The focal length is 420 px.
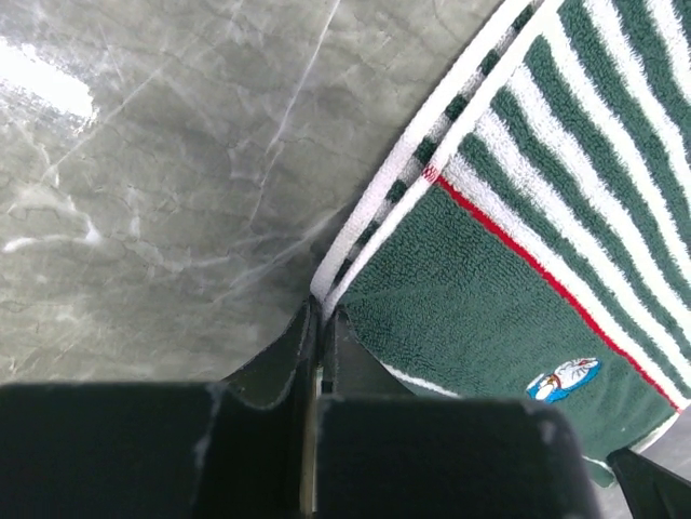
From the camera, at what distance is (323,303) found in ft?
0.514

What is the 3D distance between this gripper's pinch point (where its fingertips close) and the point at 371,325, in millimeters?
26

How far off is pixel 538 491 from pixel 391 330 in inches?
5.63

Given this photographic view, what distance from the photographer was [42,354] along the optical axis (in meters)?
0.137

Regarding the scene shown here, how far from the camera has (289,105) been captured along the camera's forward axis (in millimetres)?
122

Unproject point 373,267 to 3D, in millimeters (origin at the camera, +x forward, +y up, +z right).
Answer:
(153, -2, 10)

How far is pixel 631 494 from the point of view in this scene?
0.320 metres

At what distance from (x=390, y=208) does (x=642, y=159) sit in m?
0.112

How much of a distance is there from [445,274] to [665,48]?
10.9 centimetres

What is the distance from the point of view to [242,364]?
167mm

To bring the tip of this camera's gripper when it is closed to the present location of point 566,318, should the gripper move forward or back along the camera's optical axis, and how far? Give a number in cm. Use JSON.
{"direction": "forward", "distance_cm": 5.6}

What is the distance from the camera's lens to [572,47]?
135 mm

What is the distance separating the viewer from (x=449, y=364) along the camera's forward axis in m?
0.195

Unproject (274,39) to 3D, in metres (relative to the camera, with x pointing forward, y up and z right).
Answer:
(0.112, 0.060, -0.019)

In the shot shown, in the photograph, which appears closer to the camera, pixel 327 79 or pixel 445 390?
pixel 327 79

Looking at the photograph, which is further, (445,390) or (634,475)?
(634,475)

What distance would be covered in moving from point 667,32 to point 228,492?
0.188m

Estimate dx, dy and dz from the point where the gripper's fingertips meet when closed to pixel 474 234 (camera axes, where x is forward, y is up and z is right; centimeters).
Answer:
(0.9, 2.8, 5.5)

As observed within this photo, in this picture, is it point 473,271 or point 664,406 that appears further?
point 664,406

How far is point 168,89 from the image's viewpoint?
0.361 feet

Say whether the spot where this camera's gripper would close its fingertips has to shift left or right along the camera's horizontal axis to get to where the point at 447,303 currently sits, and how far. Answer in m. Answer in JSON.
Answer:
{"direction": "right", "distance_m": 0.048}

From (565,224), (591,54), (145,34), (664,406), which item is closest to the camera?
(145,34)

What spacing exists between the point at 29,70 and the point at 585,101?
16.7 centimetres

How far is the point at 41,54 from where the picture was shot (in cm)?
9.8

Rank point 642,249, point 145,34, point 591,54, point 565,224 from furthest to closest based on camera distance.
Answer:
point 642,249, point 565,224, point 591,54, point 145,34

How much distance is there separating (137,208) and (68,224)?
1.9cm

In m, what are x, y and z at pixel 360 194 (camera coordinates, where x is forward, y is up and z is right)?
(0.145, 0.023, 0.005)
